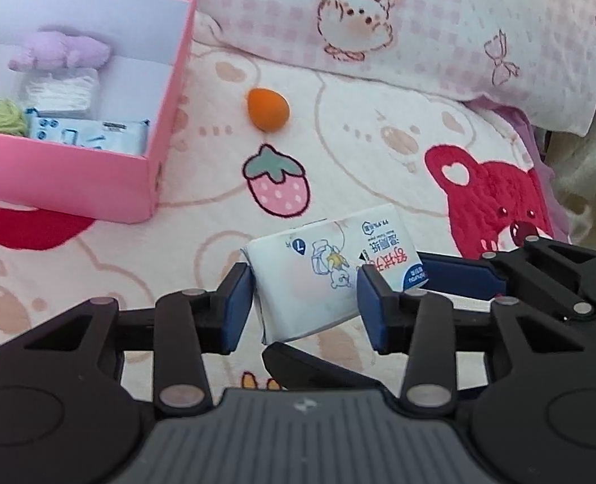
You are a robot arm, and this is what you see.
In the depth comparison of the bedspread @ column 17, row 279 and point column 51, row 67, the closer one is the bedspread @ column 17, row 279.
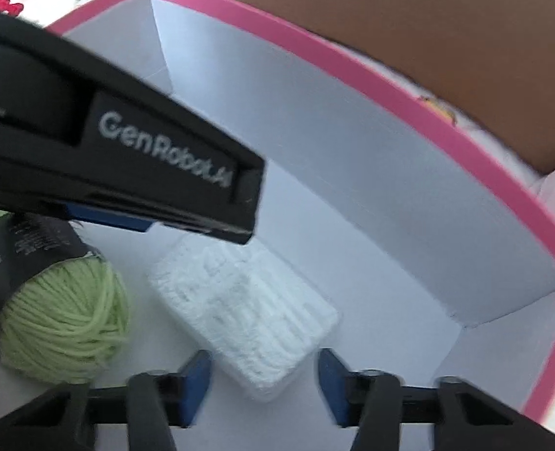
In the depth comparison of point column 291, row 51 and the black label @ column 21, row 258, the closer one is the black label @ column 21, row 258.
